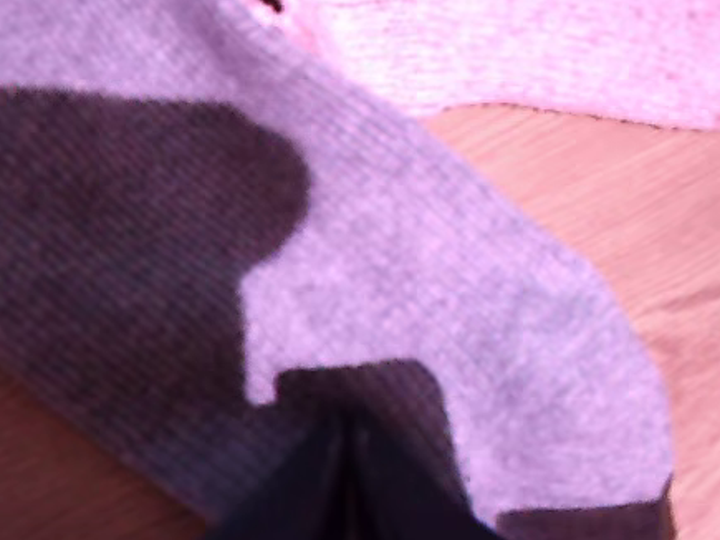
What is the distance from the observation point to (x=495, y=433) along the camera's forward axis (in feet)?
0.45

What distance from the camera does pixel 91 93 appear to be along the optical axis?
129 mm

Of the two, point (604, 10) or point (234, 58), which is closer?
point (234, 58)

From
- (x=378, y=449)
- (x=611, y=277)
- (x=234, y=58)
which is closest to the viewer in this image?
(x=378, y=449)

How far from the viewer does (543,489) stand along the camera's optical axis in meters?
0.14

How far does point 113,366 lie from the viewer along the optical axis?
0.12 meters

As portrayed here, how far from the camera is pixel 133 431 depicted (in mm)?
123

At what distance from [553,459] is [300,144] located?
0.07m

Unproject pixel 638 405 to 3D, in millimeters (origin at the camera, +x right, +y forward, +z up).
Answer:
(51, 142, -25)

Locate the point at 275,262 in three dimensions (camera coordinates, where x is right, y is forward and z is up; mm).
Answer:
(-15, 133, 1)

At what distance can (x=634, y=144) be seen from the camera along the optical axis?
163 millimetres

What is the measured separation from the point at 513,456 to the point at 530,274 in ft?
0.11

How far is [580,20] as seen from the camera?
16.0 centimetres

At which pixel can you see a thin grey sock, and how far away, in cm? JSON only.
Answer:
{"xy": [444, 231], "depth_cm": 13.9}

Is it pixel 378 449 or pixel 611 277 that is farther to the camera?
pixel 611 277

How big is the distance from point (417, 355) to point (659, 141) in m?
0.07

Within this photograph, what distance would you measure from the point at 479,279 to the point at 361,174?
2.9 cm

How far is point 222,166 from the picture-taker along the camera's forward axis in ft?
0.44
